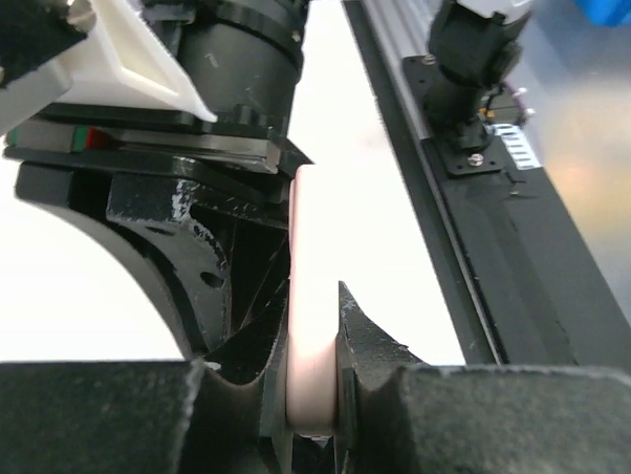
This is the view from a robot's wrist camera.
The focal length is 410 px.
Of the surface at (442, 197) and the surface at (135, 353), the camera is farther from the surface at (442, 197).
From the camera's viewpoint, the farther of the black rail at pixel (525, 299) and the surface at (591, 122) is the surface at (591, 122).
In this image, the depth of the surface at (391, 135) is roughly 490 mm.
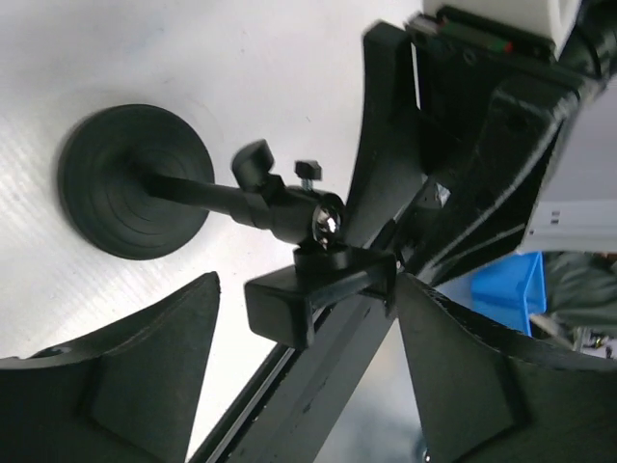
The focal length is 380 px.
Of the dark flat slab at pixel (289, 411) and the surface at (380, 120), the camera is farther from the dark flat slab at pixel (289, 411).
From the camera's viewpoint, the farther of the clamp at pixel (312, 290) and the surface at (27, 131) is the surface at (27, 131).
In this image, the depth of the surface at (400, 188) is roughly 211 mm.
